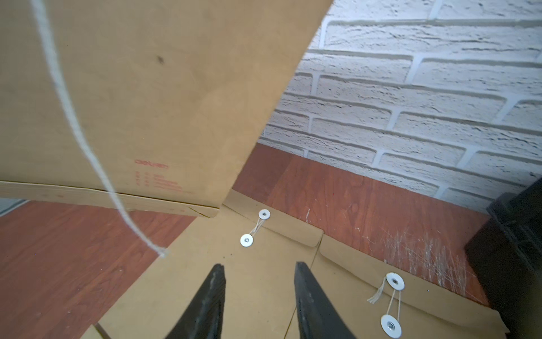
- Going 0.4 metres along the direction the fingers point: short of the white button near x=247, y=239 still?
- No
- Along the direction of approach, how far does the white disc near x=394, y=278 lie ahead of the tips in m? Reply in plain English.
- Around 0.130 metres forward.
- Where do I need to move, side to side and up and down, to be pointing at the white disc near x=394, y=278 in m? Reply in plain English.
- I'd say 0.204 metres to the right and 0.189 metres down.
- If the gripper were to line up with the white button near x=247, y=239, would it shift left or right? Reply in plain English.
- Looks like left.
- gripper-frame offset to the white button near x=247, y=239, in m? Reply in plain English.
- The TCP reaches the white button near x=247, y=239 after a tool-frame translation of 0.028 metres to the left, 0.181 metres down and 0.195 metres forward.
